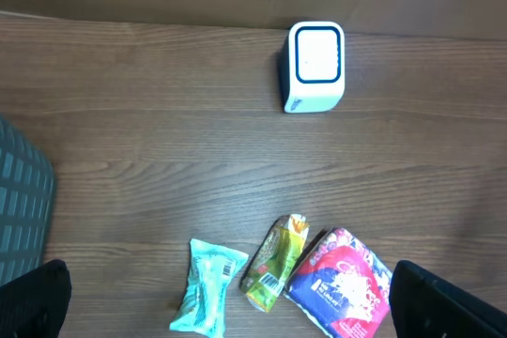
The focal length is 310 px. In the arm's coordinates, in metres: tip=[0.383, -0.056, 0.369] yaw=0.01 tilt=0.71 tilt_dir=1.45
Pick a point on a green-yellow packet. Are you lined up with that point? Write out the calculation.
Green-yellow packet: pixel (281, 250)
Spot straight below the gripper: (195, 252)
Gap right in the image ≈ 0.117 m
Gap up in the image ≈ 0.005 m
Image right, in the arm's axes = (cos(yaw), sin(yaw)) = (cos(0.01), sin(0.01)) = (1.000, 0.010)
Image up, in the arm's axes = (-sin(yaw), cos(yaw)) = (-0.010, 1.000)
Move = gap right × image right + gap up × image up = 0.117 × (1.000, 0.010) + 0.005 × (-0.010, 1.000) = (0.117, 0.006) m
New position = tip + move = (0.383, -0.056) + (0.117, 0.006) = (0.500, -0.050) m
Length of the move = √(0.117² + 0.006²) = 0.117 m
Lined up (within 0.02 m)? 0.117 ≥ 0.02, so no
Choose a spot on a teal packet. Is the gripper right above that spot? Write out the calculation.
Teal packet: pixel (218, 262)
Spot straight below the gripper: (195, 252)
Gap right in the image ≈ 0.032 m
Gap up in the image ≈ -0.013 m
Image right, in the arm's axes = (cos(yaw), sin(yaw)) = (cos(0.01), sin(0.01)) = (1.000, 0.010)
Image up, in the arm's axes = (-sin(yaw), cos(yaw)) = (-0.010, 1.000)
Move = gap right × image right + gap up × image up = 0.032 × (1.000, 0.010) + (-0.013) × (-0.010, 1.000) = (0.032, -0.013) m
New position = tip + move = (0.383, -0.056) + (0.032, -0.013) = (0.415, -0.069) m
Length of the move = √(0.032² + (-0.013)²) = 0.035 m
Lined up (within 0.02 m)? 0.035 ≥ 0.02, so no
